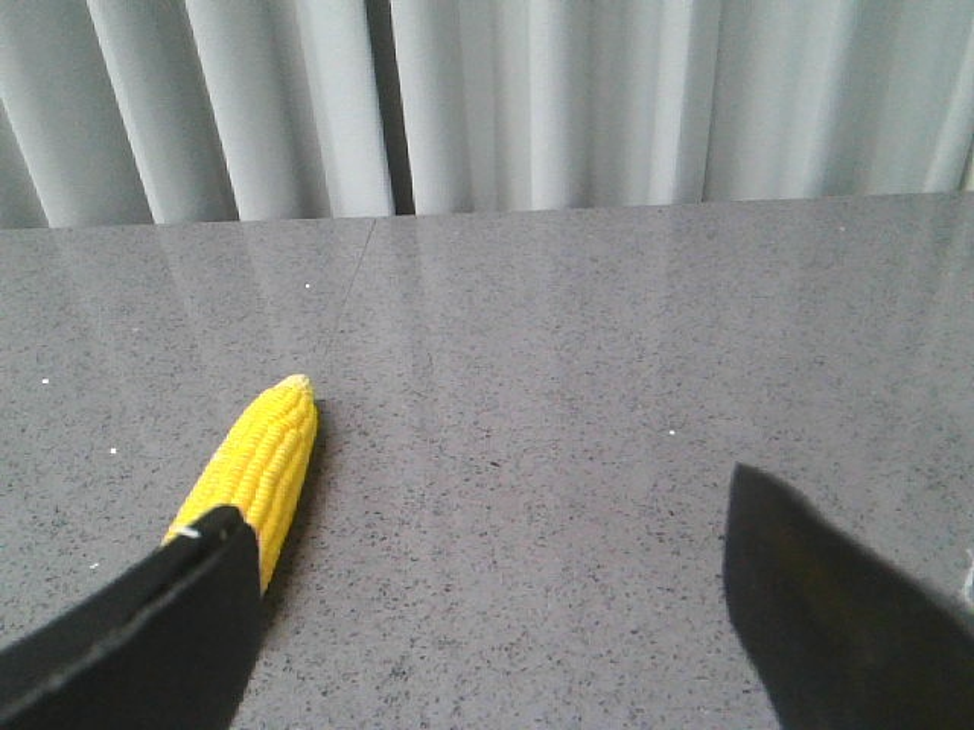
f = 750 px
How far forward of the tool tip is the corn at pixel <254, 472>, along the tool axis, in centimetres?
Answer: Roughly 22.5 cm.
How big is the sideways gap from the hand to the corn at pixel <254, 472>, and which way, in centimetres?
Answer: Left: 11.6 cm.
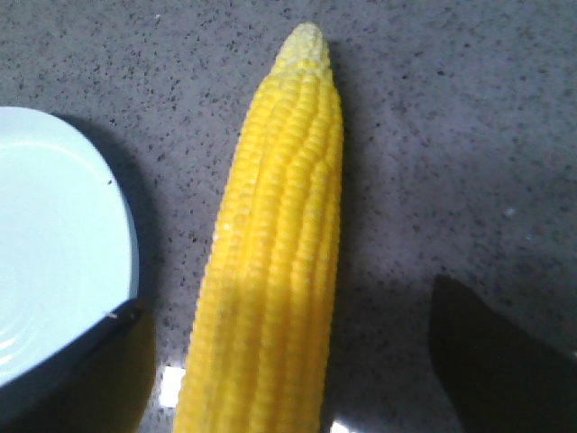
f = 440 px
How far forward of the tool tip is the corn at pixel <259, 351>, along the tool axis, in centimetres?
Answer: Roughly 2.2 cm.
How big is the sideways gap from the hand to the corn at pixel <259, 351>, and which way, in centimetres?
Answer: Left: 1.2 cm.
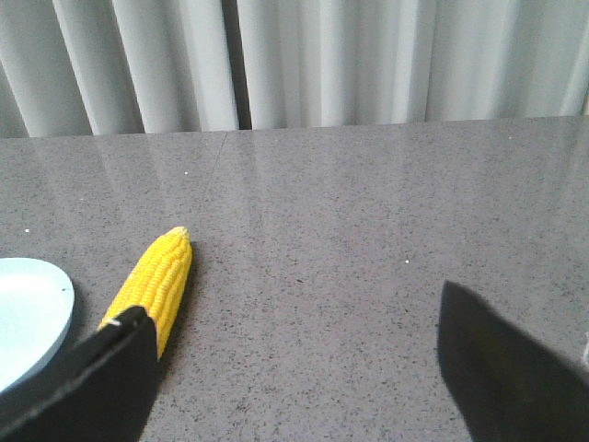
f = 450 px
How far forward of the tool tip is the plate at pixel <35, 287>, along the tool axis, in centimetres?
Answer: Roughly 27.9 cm.
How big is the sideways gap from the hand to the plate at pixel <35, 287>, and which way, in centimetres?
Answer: Left: 24.7 cm.
